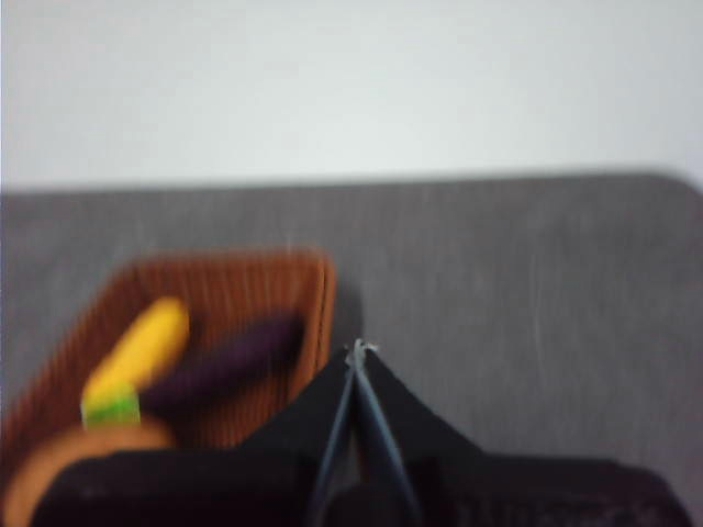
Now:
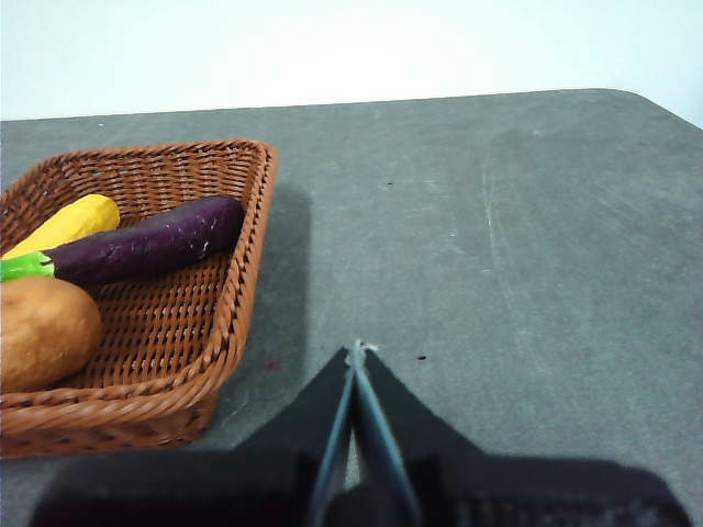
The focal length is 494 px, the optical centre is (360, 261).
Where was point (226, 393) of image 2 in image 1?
out of view
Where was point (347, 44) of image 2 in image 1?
[402, 125]
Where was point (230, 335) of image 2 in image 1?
hidden
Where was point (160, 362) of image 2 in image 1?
hidden
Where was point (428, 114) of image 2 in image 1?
[478, 195]
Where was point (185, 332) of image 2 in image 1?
hidden
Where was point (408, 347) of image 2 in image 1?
hidden
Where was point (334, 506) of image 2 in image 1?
on the gripper
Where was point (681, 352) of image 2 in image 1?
out of view
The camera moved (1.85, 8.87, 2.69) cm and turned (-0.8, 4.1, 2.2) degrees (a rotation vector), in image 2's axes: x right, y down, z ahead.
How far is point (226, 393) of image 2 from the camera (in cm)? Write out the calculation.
Match in image 1: out of view, so can't triangulate
Estimated depth ≈ 27.1 cm
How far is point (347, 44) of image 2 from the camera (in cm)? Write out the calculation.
Match in image 1: (402, 125)
Lens distortion: small
Without the rotation = (402, 125) rotated by (0.8, -4.1, -2.2) degrees = (361, 117)
Parallax in y = 117 - 44 = 73 px
Pixels from centre = 117 - 261 = -144 px
Depth = (focal length × move down - pixels from centre × move ahead) / parallax = (494 × 8.87 - (-144) × 2.69) / 73 = (4381.78 - (-387.36)) / 73 = 4769.14 / 73 = 65.3 cm
